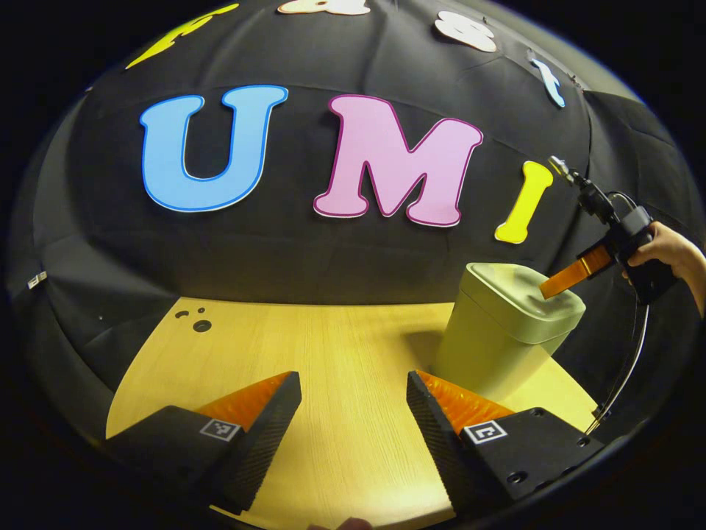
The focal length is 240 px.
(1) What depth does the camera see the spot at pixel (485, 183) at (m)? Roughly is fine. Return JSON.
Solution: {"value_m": 0.49}
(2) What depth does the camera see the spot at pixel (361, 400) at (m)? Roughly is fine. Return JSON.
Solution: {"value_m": 0.38}
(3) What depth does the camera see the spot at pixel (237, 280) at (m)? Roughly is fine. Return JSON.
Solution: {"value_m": 0.55}
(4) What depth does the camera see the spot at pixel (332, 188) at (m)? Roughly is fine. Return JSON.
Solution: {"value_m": 0.45}
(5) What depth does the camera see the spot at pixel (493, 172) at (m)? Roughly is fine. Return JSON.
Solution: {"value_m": 0.48}
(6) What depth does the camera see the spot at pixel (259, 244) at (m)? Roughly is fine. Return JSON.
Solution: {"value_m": 0.50}
